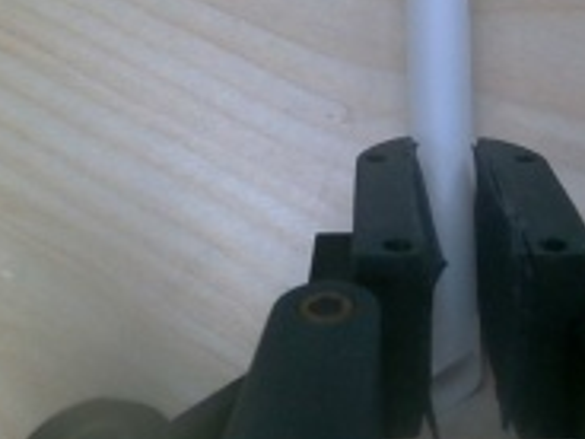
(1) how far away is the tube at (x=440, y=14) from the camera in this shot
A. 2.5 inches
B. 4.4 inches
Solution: B
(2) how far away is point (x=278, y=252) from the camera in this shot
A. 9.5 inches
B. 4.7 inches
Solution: B
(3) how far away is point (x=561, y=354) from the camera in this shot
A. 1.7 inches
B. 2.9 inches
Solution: B
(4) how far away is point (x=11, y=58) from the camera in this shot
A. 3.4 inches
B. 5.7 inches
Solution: B
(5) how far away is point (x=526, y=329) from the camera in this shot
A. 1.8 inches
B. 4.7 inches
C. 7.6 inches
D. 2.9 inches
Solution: D
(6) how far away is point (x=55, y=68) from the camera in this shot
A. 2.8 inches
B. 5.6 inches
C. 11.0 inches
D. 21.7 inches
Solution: B
